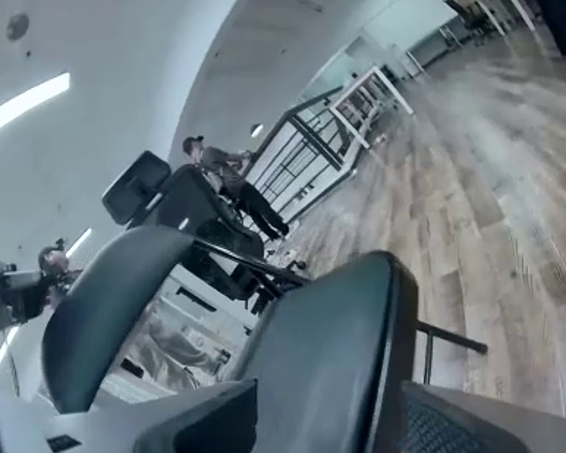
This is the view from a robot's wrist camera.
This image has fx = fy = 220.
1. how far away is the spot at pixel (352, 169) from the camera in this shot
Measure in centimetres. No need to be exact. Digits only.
248
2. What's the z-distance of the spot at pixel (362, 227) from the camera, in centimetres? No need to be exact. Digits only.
129
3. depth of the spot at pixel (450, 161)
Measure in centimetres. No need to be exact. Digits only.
98
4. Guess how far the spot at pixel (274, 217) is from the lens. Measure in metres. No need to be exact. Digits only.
2.69
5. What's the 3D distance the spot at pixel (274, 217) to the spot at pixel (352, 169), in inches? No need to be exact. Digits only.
42
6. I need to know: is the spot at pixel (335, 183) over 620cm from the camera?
No
